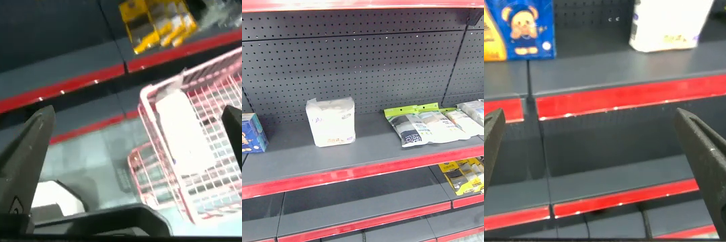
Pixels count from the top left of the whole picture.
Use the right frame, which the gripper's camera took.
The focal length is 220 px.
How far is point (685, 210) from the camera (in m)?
1.060
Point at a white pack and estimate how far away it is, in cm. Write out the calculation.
Pixel: (668, 25)
Edge pixels: (632, 26), (703, 26)
Apparent size = 703 - 632 = 71 px
Actual size: about 15.3 cm
Distance from the camera = focal length * actual size / apparent size = 220 * 15.3 / 71 = 47.4 cm
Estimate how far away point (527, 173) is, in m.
0.747
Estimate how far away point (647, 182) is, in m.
0.720
